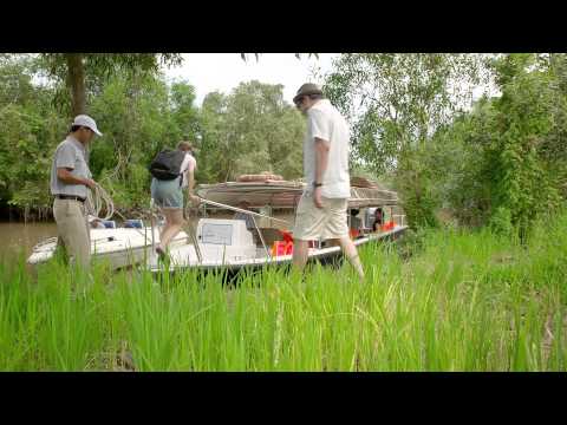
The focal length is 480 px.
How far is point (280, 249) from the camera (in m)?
7.086
